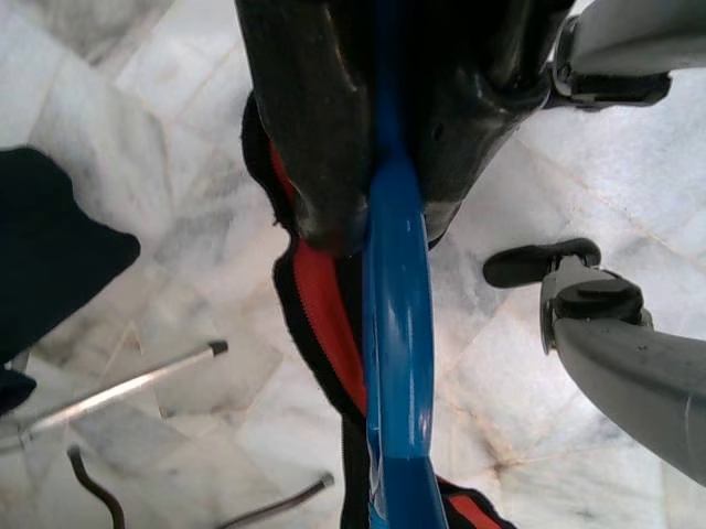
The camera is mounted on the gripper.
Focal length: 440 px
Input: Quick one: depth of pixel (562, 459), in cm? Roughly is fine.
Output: 76 cm
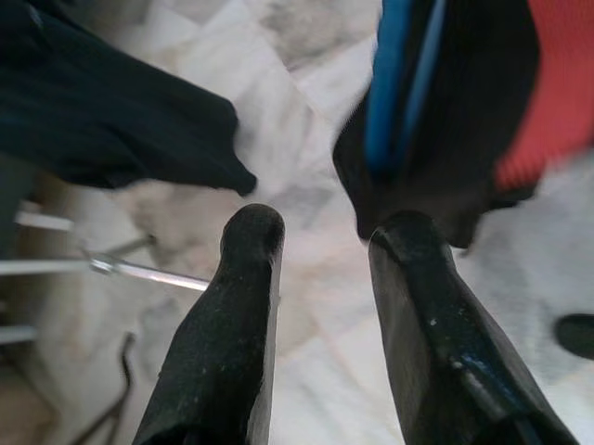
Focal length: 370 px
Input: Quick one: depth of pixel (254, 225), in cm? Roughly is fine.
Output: 9 cm
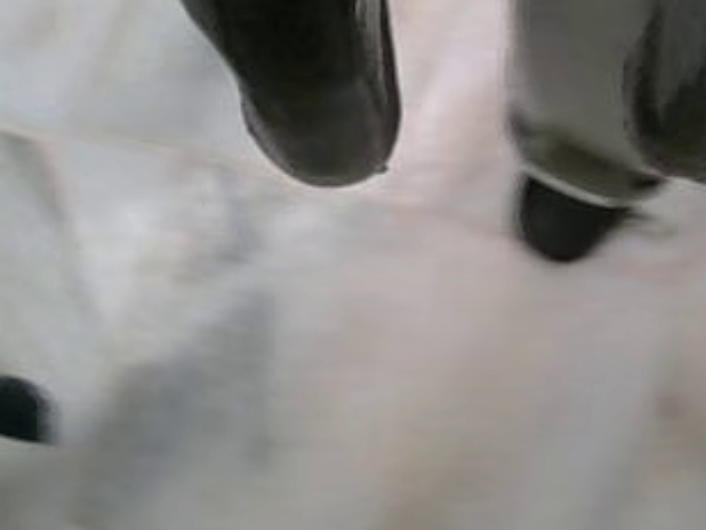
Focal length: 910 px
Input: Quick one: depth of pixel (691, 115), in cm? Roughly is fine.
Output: 8 cm
